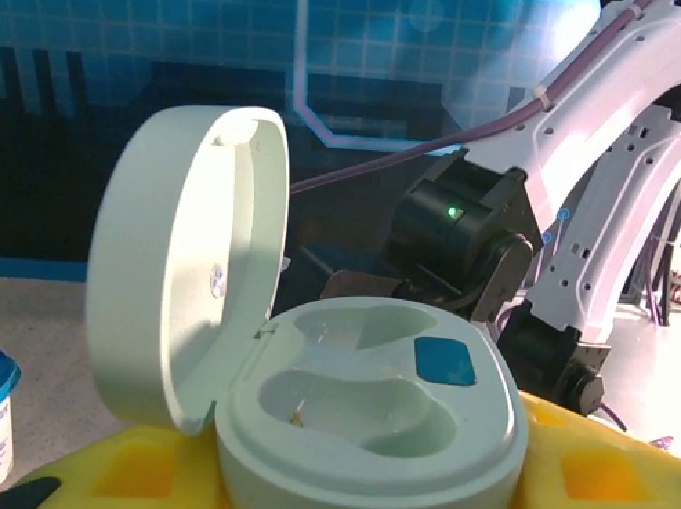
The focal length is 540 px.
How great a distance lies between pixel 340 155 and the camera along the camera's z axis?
0.73 meters

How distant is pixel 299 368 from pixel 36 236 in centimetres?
85.9

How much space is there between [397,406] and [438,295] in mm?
238

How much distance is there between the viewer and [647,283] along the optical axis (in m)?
0.75

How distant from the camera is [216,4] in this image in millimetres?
649

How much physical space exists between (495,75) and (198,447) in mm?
688

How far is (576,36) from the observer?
0.64 metres

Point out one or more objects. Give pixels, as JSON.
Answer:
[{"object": "charging case", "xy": [366, 439]}, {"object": "lid", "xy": [185, 264]}]

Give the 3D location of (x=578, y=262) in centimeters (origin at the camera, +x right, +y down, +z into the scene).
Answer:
(19.4, 0.7, 42.9)

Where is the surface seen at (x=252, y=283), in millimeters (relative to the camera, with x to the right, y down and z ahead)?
(-16, 5, 101)

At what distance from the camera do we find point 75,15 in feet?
2.17

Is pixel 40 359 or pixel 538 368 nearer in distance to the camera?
pixel 538 368

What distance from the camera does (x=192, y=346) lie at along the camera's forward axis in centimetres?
8.0

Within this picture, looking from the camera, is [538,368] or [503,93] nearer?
[538,368]

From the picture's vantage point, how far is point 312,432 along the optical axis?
2.43 inches

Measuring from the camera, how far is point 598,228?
41.9 cm

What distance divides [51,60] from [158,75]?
136 millimetres
